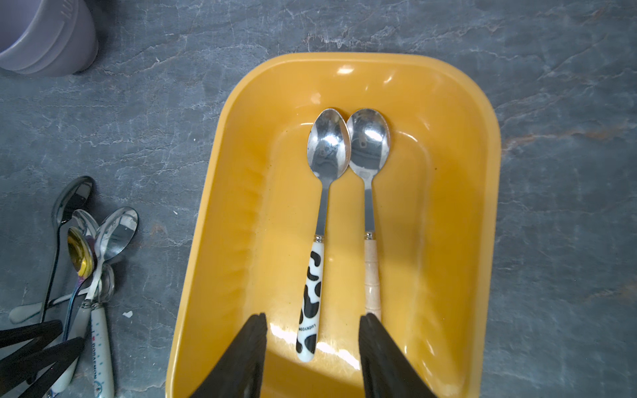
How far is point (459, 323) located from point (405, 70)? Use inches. approx. 5.4 in
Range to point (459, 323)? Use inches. approx. 4.7 in
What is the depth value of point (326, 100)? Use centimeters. approx. 17.6 cm
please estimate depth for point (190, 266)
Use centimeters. approx. 14.0 cm
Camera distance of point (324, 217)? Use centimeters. approx. 18.7 cm
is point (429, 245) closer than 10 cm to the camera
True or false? false
